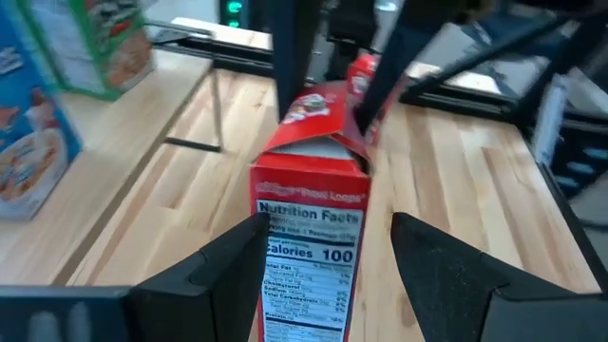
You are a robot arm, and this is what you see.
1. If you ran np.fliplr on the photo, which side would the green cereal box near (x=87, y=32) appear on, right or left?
Right
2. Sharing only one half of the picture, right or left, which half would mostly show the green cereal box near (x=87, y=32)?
Left
